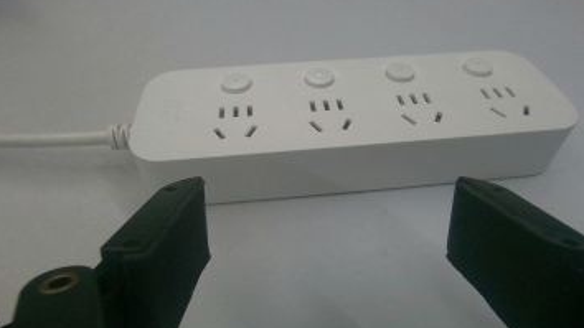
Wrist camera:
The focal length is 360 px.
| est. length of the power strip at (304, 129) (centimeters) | 19.9 |
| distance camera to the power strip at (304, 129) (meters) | 0.152 |
